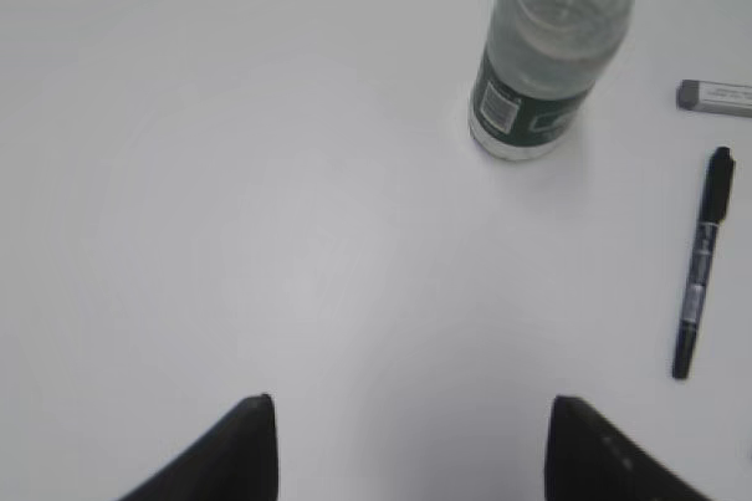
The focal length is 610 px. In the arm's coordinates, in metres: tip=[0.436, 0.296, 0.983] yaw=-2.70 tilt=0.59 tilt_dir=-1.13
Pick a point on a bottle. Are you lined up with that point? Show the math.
Bottle: at (550, 49)
Where the gripper would land: (401, 431)
Error right in the picture ~ 0.059 m
Error up in the picture ~ 0.155 m
Picture right, in the arm's axes = (cos(yaw), sin(yaw)) = (cos(-2.70), sin(-2.70)) = (-0.904, -0.427)
Picture up, in the arm's axes = (-sin(yaw), cos(yaw)) = (0.427, -0.904)
Move = error right * picture right + error up * picture up = 0.059 * (-0.904, -0.427) + 0.155 * (0.427, -0.904) = (0.013, -0.165) m
Goal = tip + move = (0.436, 0.296) + (0.013, -0.165) = (0.449, 0.131) m
Length of the move = sqrt(0.013**2 + (-0.165)**2) = 0.166 m
Lined up (within 0.02 m)? 0.166 >= 0.02, so no
